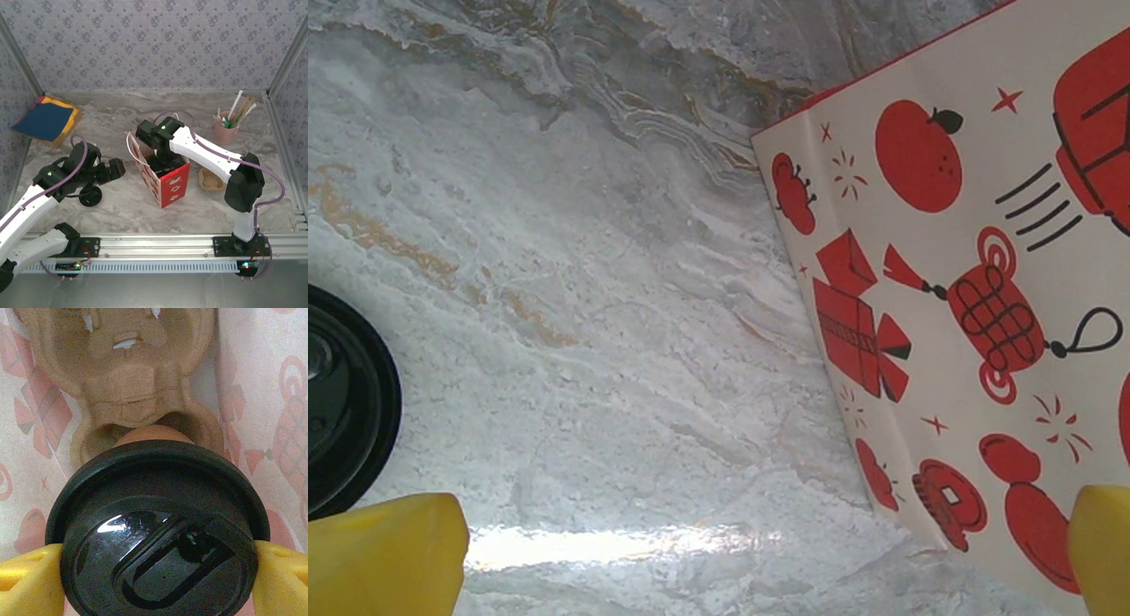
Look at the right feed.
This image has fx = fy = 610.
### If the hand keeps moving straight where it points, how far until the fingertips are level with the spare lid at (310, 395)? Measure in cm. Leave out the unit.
10.3

